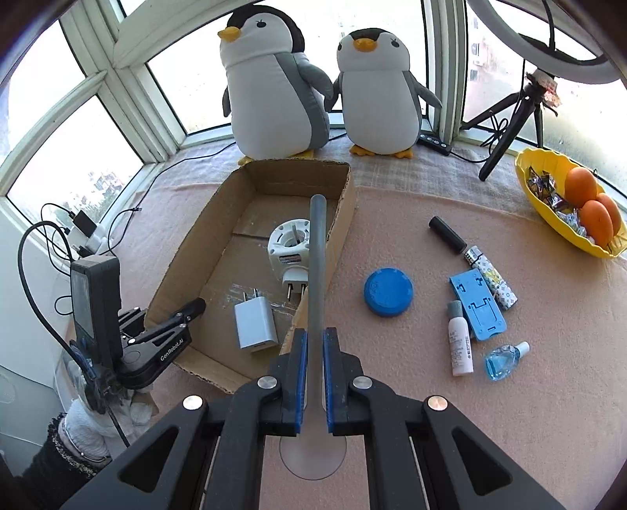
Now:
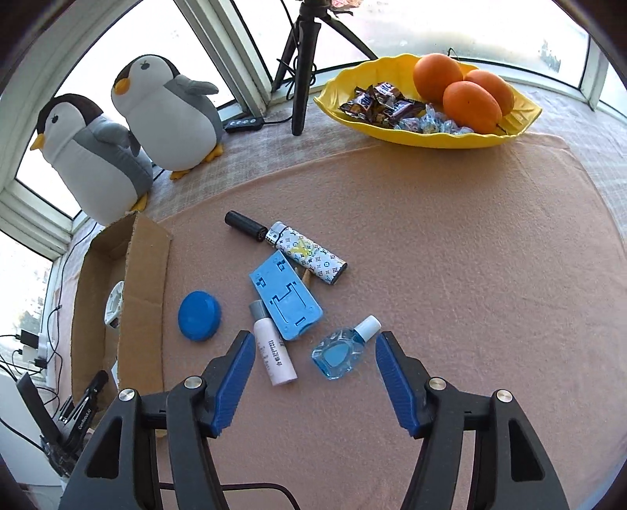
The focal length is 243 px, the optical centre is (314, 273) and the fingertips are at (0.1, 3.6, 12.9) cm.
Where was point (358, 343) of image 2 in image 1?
[515, 358]
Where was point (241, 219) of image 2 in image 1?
[450, 230]
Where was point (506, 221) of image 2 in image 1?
[594, 313]
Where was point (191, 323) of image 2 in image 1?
[381, 295]
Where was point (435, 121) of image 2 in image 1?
[577, 224]
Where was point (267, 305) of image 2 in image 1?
[466, 307]
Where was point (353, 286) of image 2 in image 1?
[515, 318]
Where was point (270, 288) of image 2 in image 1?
[469, 295]
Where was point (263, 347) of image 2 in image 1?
[460, 340]
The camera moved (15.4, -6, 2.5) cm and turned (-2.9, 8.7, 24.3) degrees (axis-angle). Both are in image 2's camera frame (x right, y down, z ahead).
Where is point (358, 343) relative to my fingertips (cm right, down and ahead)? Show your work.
In image 1: (515, 358)
Lens distortion: too large to triangulate
Depth by eye ≈ 17.1 cm
Right of the camera ≈ 3.2 cm
Down from the camera ≈ 5.1 cm
From the fingertips = (right, down, depth) - fingertips = (3.2, 5.1, 17.1) - (0.1, 3.6, 12.9) = (3.1, 1.5, 4.2) cm
Between the fingers? no
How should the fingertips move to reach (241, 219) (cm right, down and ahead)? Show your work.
In image 1: (450, 230)
Lens distortion: too large to triangulate
Depth by eye ≈ 23.6 cm
Right of the camera ≈ -7.4 cm
Down from the camera ≈ -5.4 cm
From the fingertips = (right, down, depth) - fingertips = (-7.4, -5.4, 23.6) - (0.1, 3.6, 12.9) = (-7.5, -9.0, 10.7) cm
Between the fingers? no
